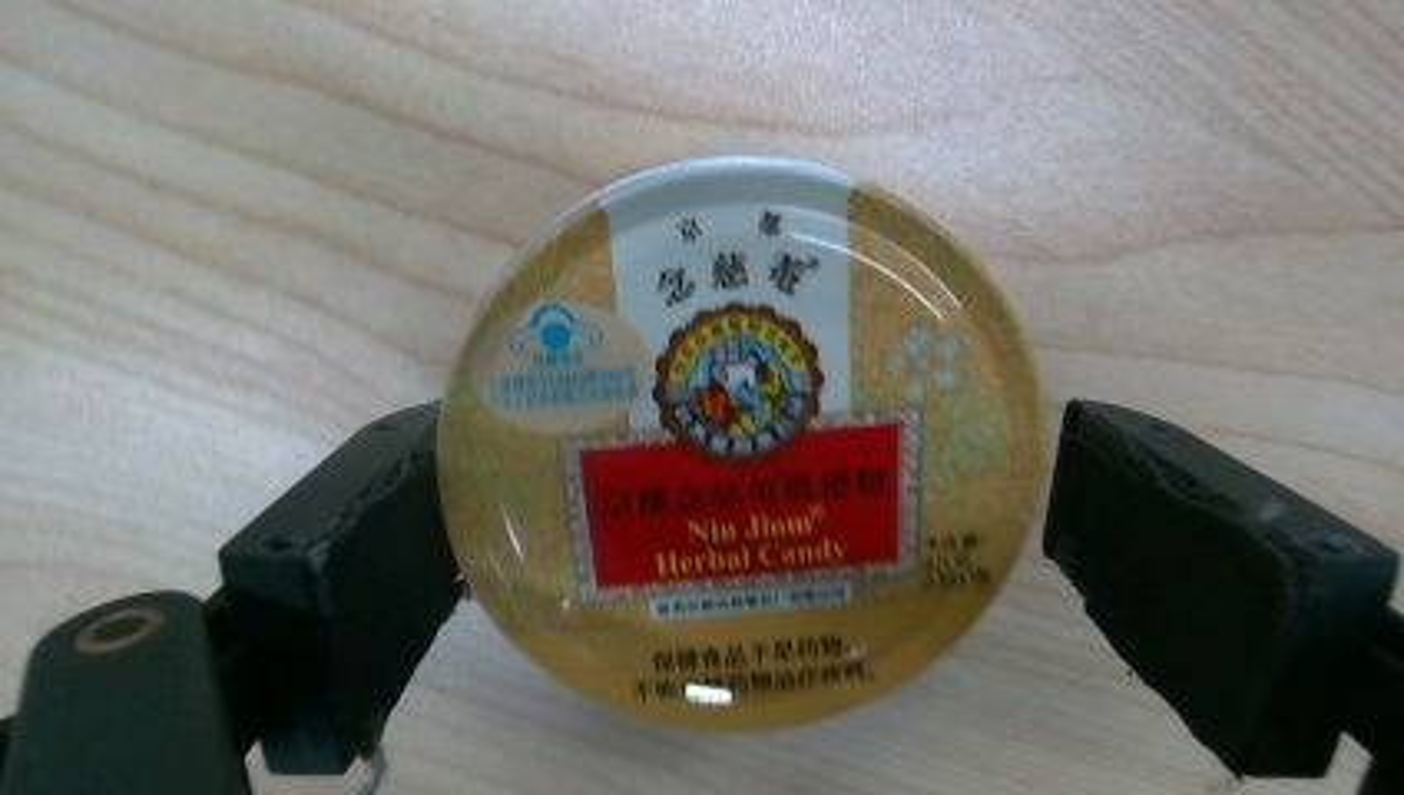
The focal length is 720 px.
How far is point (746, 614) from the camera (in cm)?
8.6
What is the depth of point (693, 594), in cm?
8.5
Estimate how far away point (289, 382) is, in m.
0.099
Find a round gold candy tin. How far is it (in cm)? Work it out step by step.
Pixel: (740, 442)
Endpoints: (438, 443), (1041, 443)
Size in pixels = 1041 − 438 = 603 px
True size ≈ 6.6 cm
Distance from the camera = focal length × true size / size in pixels = 720 × 6.6 / 603 = 7.9 cm
